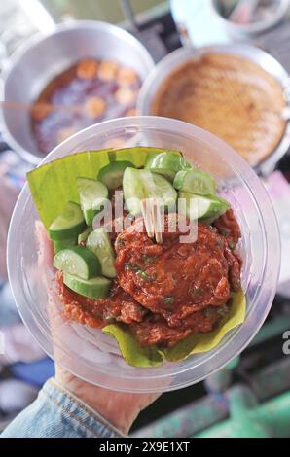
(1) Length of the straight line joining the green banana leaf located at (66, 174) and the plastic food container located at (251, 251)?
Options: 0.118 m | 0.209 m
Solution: 0.118 m
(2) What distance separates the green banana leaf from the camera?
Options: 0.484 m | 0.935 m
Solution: 0.484 m
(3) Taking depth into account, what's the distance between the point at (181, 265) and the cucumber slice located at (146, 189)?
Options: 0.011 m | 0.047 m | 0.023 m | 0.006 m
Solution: 0.047 m
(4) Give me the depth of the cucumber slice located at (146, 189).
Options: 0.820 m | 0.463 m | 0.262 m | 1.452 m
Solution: 0.463 m
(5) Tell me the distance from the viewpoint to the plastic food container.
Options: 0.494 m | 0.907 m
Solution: 0.494 m
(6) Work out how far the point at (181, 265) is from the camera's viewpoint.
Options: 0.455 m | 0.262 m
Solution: 0.455 m
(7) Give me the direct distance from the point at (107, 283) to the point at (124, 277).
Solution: 0.012 m
